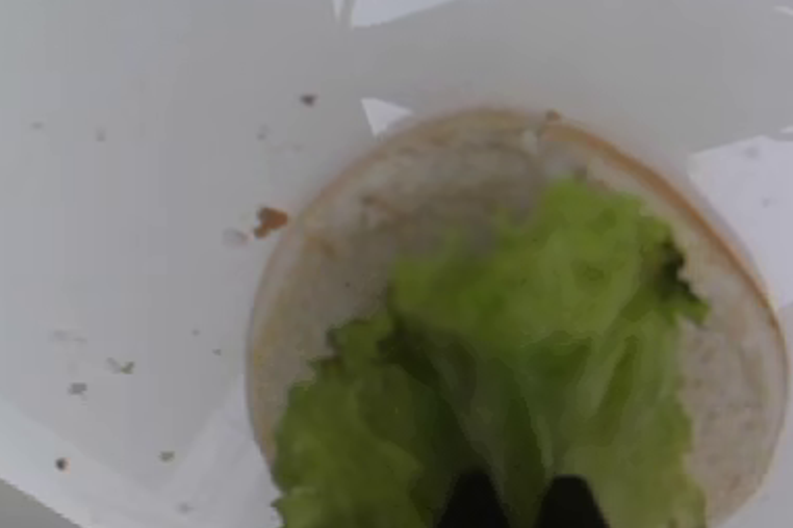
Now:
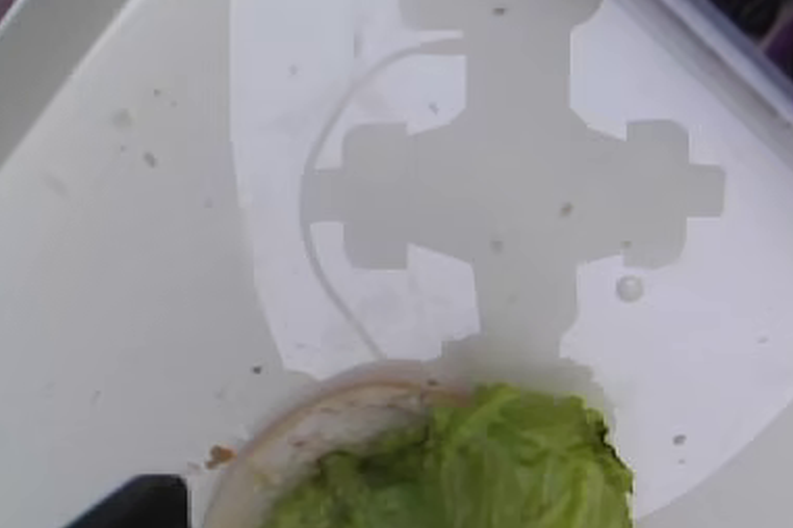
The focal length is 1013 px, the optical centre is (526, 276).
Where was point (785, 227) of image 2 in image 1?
out of view
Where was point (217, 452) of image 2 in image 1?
[266, 215]
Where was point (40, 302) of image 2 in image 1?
[7, 5]
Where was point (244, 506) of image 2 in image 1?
[304, 285]
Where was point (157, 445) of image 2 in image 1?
[187, 207]
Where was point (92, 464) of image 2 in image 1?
[108, 232]
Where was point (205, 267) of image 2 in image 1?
out of view
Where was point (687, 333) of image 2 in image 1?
out of view
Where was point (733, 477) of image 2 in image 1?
out of view
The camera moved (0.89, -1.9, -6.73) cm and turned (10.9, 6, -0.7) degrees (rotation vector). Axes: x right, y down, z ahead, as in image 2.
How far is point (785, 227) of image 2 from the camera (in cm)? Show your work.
Match in image 1: out of view, so can't triangulate
Depth ~ 22.2 cm
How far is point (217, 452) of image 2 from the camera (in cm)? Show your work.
Match in image 1: (266, 215)
Lens distortion: small
Without the rotation = (266, 215) rotated by (-10.9, -6, 0.7) degrees = (147, 406)
Disparity in x = 147 - 217 = -70 px
Pixels from centre = 147 - 526 = -379 px
Depth = (focal length * move right - pixels from centre * move ahead) / disparity = (1013 * 0.89 - (-379) * (-6.73)) / (-70) = (901.57 - 2550.67) / (-70) = -1649.1 / (-70) = 23.6 cm
